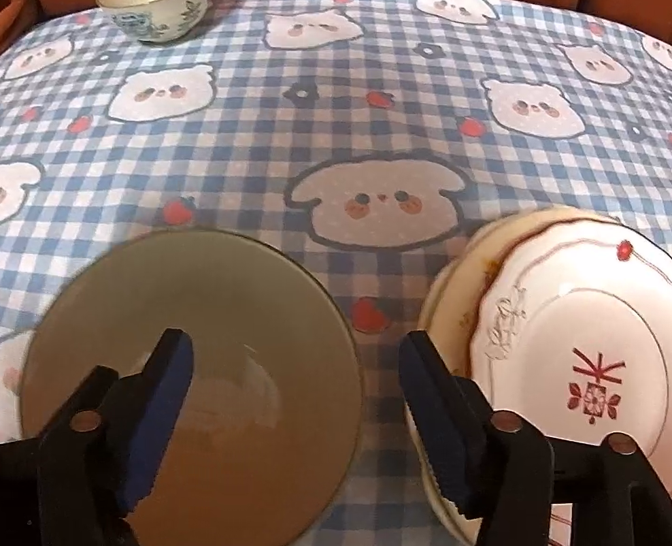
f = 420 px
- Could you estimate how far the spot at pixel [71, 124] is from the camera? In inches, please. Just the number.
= 12.0
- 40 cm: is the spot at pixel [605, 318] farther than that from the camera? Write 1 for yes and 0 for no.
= 0
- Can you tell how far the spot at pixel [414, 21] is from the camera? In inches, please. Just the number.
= 15.3
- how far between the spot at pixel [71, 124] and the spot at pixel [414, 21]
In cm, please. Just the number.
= 36.6
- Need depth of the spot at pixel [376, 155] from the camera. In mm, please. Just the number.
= 293
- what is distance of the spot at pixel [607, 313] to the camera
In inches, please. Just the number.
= 8.2
